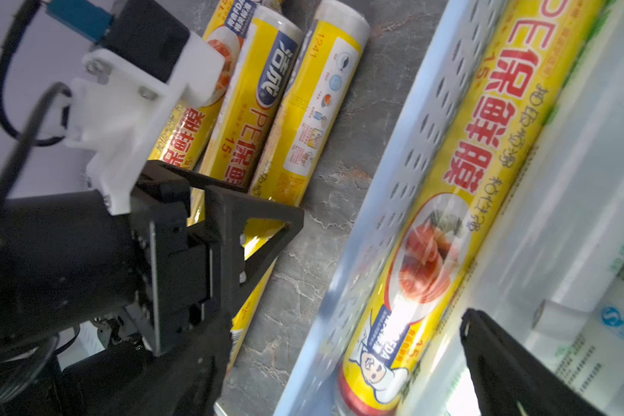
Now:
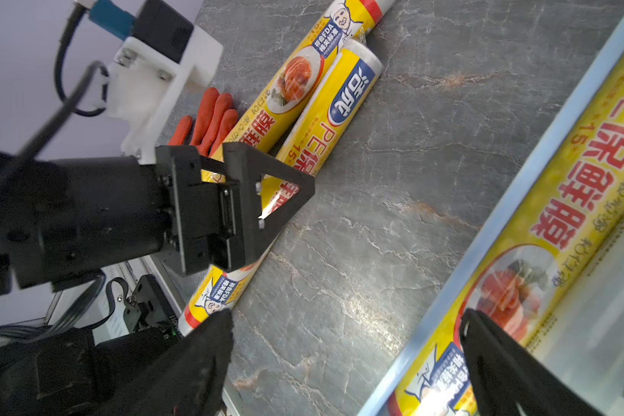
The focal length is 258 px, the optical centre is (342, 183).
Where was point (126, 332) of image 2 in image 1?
[100, 347]
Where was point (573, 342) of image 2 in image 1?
[489, 284]
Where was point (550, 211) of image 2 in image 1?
[459, 154]
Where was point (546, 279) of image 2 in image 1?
[461, 226]
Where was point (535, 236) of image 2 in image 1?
[448, 183]
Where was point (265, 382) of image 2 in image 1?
[237, 372]
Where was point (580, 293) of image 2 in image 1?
[495, 234]
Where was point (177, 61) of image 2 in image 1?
moved
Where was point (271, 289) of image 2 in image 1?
hidden
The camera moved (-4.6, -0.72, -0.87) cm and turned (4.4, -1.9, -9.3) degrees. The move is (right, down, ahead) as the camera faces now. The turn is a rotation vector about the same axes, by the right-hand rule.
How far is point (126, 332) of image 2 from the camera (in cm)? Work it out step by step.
Match in image 1: (100, 347)
Lens distortion: small, but non-square pixels can throw off triangulation
Estimated depth ≈ 34.9 cm
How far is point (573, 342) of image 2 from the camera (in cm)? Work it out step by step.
Match in image 1: (489, 284)
Lens distortion: small, but non-square pixels can throw off triangulation
Estimated depth ≈ 12.1 cm
